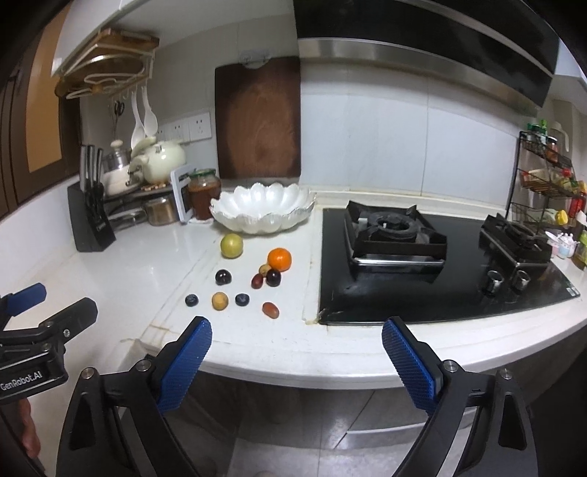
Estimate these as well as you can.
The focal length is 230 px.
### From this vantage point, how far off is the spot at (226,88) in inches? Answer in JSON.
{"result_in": 21.0}

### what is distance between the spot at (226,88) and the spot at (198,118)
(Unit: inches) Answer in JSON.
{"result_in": 5.7}

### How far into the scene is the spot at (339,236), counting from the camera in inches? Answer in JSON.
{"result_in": 20.4}

